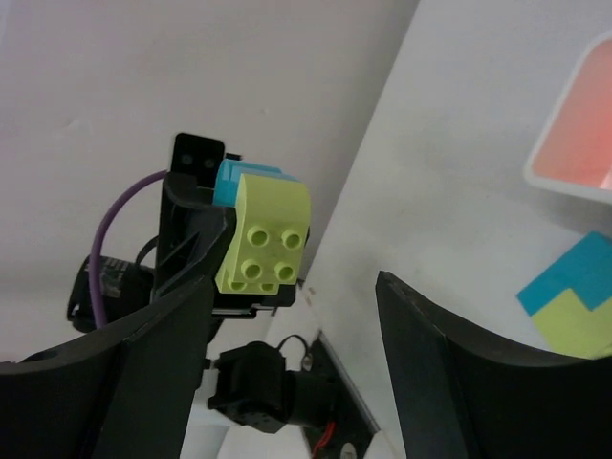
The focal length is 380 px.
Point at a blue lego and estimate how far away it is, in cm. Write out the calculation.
Location: (572, 272)
Endpoints: (556, 261), (594, 307)
Size in pixels = √((594 - 556)² + (307 - 261)²) = 60 px
Physical size ≈ 3.5 cm
Distance from the camera = focal length · physical size / size in pixels = 380 · 3.5 / 60 = 22.2 cm
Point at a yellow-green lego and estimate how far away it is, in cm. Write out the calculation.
Location: (262, 260)
Endpoints: (252, 292), (280, 179)
Size in pixels = √((280 - 252)² + (292 - 179)²) = 116 px
Physical size ≈ 5.7 cm
Distance from the camera = focal length · physical size / size in pixels = 380 · 5.7 / 116 = 18.7 cm
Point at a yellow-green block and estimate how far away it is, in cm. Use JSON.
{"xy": [575, 330], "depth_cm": 21.5}
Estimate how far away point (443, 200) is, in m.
0.406
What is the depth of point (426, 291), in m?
0.386
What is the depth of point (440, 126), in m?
0.454
